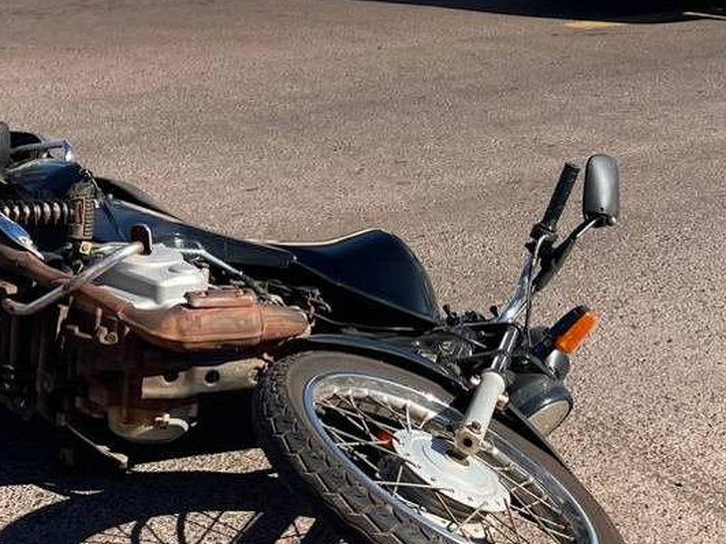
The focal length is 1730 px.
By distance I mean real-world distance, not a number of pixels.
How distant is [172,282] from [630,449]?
1.22 metres

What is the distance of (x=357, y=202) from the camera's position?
5799 mm

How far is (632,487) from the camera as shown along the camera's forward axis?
3.80m

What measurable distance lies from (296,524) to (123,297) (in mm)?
599

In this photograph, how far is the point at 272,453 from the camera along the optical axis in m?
2.99

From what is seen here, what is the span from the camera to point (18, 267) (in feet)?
11.3

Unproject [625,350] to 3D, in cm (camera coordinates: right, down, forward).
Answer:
(70, 21, 458)

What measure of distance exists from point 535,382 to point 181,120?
142 inches

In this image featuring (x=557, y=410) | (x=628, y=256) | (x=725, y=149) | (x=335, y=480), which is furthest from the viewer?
(x=725, y=149)

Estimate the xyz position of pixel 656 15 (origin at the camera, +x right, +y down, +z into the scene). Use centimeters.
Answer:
(168, -147, 979)

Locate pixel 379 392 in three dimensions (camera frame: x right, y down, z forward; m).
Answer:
(0.03, 0.22, 3.24)

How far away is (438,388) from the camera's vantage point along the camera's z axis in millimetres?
3319

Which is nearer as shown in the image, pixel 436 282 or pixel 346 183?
pixel 436 282

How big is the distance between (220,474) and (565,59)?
502cm

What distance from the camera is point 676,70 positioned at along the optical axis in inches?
322

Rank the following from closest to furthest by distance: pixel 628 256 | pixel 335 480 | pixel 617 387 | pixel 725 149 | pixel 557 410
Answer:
pixel 335 480 → pixel 557 410 → pixel 617 387 → pixel 628 256 → pixel 725 149

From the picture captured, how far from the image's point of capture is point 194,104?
7.24 meters

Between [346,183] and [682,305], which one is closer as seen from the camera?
[682,305]

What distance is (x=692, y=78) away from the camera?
800 centimetres

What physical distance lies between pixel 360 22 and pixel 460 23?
1.78ft

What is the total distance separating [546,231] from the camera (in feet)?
11.3

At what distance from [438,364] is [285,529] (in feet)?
1.53

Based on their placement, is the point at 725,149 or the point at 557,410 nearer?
the point at 557,410
